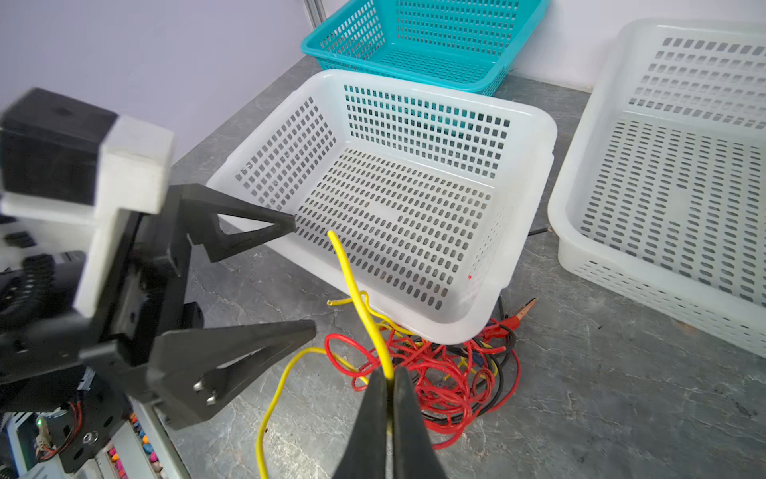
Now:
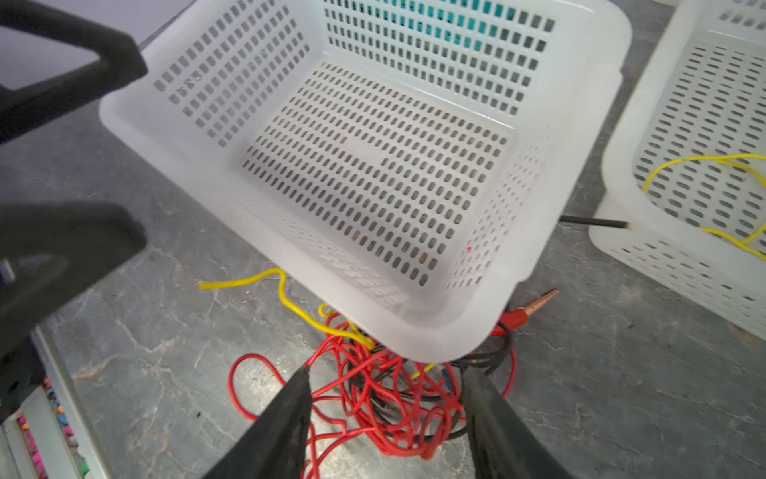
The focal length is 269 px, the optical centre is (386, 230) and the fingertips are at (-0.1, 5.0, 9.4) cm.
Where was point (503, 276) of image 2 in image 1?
[491, 285]
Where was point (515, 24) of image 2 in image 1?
[484, 122]
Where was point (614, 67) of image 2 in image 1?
[547, 151]
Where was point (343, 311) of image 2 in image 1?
[391, 316]
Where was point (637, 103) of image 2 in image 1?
[566, 170]
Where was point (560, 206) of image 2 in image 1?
[523, 238]
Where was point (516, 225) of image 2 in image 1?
[497, 252]
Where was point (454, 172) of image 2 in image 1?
[453, 222]
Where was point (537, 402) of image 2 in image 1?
[536, 393]
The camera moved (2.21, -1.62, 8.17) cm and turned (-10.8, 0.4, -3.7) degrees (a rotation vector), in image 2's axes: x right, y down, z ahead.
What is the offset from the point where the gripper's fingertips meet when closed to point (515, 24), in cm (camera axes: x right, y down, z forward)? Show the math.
Match in image 1: (484, 122)
Lens distortion: small
With the camera's turn undone = (484, 122) rotated by (10.8, -0.4, 3.7) degrees = (501, 65)
Parallax in y = 65 − 24 = 41 px
Pixels from centre = 65 − 230 = -165 px
Depth = (focal length × move down − pixels from centre × move ahead) / parallax = (269 × (-1.62) − (-165) × 8.17) / 41 = (-435.78 − (-1348.05)) / 41 = 912.27 / 41 = 22.3 cm
Right of the camera ≈ 10.7 cm
Down from the camera ≈ -16.0 cm
Offset = (right, down, depth) − fingertips = (10.7, -16.0, 22.3) − (-0.1, 5.0, 9.4) = (10.8, -21.0, 12.9) cm
Is that point where the fingertips would close? no
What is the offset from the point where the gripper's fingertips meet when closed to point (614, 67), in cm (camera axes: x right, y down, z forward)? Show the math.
Match in image 1: (547, 151)
Lens distortion: small
With the camera's turn undone = (547, 151) rotated by (10.8, -0.4, 3.7) degrees = (563, 104)
Parallax in x = 563 − 614 = -51 px
Pixels from centre = 563 − 386 = 177 px
Depth = (focal length × move right − pixels from centre × move ahead) / parallax = (269 × 2.21 − 177 × 8.17) / (-51) = (594.49 − 1446.09) / (-51) = -851.6 / (-51) = 16.7 cm
Right of the camera ≈ 14.1 cm
Down from the camera ≈ -9.4 cm
Offset = (right, down, depth) − fingertips = (14.1, -9.4, 16.7) − (-0.1, 5.0, 9.4) = (14.2, -14.4, 7.3) cm
Is that point where the fingertips would close? no
